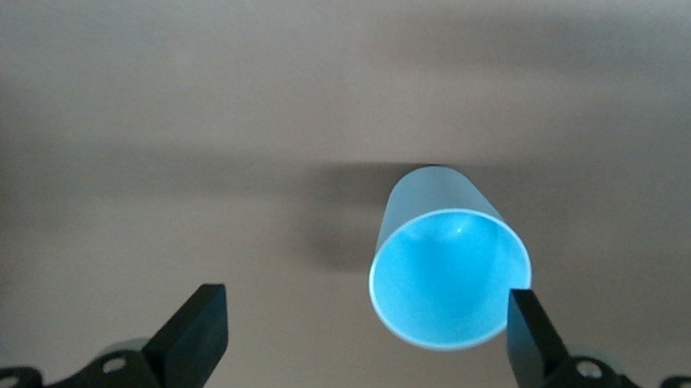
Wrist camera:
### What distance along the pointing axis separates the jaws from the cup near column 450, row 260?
About 0.128 meters

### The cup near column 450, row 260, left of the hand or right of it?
Right

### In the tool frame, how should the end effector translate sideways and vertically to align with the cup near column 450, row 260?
Right: 0.042 meters, down: 0.027 meters

